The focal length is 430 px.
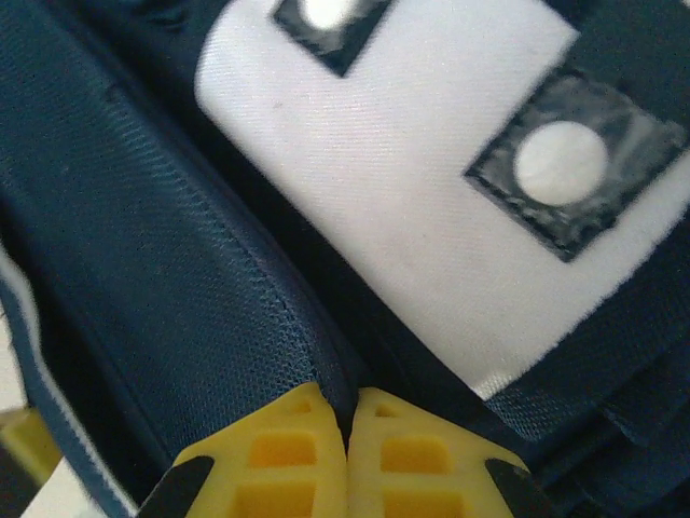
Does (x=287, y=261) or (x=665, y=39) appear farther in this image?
(x=287, y=261)

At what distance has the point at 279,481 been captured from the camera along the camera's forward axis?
59 millimetres

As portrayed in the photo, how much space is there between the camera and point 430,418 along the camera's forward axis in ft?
0.25

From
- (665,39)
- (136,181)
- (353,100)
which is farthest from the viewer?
(136,181)

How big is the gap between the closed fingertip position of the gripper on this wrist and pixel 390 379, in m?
0.02

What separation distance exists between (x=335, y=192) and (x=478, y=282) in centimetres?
3.8

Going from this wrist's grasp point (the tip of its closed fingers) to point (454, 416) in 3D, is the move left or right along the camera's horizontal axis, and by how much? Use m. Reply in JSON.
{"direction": "right", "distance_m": 0.025}

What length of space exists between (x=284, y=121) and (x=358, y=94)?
20 millimetres

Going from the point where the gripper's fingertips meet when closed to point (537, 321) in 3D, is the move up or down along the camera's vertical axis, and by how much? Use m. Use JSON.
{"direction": "up", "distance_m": 0.021}

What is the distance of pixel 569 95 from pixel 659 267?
0.120 ft

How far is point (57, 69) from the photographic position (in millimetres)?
127

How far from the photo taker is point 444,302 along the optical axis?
9.6cm

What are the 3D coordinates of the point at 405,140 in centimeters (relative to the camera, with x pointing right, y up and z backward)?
(1.4, 2.6, -9.2)

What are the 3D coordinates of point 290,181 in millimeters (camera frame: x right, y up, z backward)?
(-13, 19, -105)

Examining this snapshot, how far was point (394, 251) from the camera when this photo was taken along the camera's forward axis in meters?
0.10

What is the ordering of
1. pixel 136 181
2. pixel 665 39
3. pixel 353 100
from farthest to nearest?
pixel 136 181 → pixel 353 100 → pixel 665 39

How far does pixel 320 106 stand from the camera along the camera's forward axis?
9.9 cm

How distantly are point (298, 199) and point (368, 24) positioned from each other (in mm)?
42

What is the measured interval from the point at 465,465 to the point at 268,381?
5.7 cm

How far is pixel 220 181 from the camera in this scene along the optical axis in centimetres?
11.1

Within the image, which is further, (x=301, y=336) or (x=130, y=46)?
(x=130, y=46)

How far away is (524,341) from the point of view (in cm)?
9.0

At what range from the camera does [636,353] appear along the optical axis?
0.08 meters

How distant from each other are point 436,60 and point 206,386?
10.3 centimetres

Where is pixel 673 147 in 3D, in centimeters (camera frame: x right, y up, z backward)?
(5.9, 2.0, -7.5)

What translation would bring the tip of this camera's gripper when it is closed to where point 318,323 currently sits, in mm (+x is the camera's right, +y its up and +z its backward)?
(-7, 19, -1)
